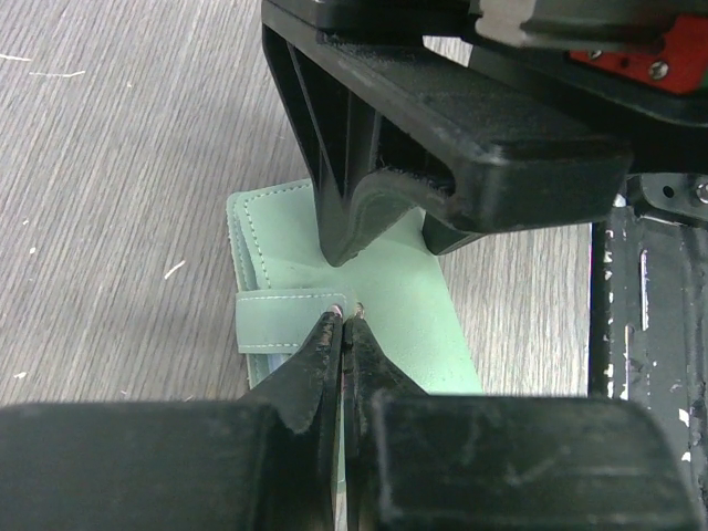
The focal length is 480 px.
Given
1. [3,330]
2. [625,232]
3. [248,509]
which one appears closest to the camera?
[248,509]

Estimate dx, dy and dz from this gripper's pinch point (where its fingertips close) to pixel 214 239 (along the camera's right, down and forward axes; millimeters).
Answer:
(-51, -29, 39)

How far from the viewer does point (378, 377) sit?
0.092 metres

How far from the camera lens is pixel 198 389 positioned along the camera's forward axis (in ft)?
0.559

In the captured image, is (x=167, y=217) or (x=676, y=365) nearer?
(x=167, y=217)

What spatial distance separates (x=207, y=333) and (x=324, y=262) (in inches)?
2.06

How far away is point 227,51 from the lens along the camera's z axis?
0.214 meters

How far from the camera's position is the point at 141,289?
6.95 inches

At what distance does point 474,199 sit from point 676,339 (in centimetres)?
21.5

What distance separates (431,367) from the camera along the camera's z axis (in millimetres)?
169

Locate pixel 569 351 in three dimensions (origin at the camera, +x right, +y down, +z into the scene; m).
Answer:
(0.092, 0.037, 0.205)

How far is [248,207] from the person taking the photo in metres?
0.170

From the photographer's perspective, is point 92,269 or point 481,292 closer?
point 92,269

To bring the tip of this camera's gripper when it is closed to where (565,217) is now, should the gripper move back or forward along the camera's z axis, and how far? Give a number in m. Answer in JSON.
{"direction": "back", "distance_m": 0.092}

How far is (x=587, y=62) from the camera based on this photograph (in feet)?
0.209

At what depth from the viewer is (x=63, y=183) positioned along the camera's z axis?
182 millimetres

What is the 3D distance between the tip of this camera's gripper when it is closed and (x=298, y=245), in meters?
0.036

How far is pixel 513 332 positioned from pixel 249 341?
111 mm

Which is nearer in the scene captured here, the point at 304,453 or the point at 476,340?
the point at 304,453

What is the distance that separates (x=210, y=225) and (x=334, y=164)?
0.267 ft

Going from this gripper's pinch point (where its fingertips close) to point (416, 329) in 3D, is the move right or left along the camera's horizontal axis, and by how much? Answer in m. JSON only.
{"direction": "right", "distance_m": 0.026}

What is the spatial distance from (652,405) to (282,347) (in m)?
0.162

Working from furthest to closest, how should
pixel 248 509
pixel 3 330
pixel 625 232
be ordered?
1. pixel 625 232
2. pixel 3 330
3. pixel 248 509

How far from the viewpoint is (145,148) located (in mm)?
193

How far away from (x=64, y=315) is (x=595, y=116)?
0.175 metres

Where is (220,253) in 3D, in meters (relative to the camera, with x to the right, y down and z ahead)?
(-0.052, -0.005, 0.186)

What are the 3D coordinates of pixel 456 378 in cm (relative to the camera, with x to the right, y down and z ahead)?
(3.7, 4.1, 17.2)
